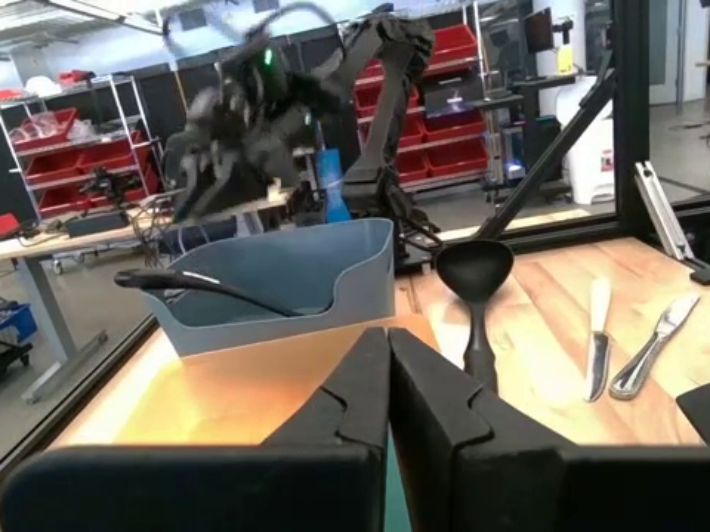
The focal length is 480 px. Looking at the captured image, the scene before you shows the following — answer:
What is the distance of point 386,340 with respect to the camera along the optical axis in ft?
0.321

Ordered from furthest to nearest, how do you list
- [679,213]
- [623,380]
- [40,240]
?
[40,240], [679,213], [623,380]

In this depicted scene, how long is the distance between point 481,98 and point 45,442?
3722 millimetres

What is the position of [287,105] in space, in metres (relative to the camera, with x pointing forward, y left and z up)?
(0.576, 0.081, 0.193)

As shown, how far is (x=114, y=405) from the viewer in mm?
521

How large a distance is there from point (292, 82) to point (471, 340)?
0.363 m

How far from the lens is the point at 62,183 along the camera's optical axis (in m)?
3.608

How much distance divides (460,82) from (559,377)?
3.599 meters

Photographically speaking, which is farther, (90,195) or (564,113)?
(564,113)

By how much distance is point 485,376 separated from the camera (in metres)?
0.440

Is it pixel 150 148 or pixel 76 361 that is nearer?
pixel 76 361

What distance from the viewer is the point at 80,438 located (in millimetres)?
473

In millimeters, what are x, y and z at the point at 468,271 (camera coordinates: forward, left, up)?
(625, -146, -7)

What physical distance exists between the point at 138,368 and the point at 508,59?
377.2cm

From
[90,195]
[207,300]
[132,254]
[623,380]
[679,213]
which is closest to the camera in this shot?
[623,380]

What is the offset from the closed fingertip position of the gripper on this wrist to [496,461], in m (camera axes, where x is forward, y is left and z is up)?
(-0.060, -0.007, 0.000)

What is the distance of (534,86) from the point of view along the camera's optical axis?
3475 millimetres

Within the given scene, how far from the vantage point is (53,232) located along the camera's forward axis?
225.7 cm

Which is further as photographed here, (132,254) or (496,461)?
(132,254)

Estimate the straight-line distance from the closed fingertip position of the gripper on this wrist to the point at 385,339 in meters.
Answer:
0.013

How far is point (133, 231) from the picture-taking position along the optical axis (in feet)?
6.786

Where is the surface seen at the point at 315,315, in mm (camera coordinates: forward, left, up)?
(453, 37, -47)

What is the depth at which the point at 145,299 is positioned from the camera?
20.19 inches

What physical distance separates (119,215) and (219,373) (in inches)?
76.37

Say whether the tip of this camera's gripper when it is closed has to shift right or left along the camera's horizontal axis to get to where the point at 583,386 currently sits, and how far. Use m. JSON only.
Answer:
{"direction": "right", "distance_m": 0.186}

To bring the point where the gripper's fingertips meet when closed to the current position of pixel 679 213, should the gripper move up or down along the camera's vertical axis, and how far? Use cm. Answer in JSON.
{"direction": "up", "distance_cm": 9.6}

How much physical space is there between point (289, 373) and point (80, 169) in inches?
152.82
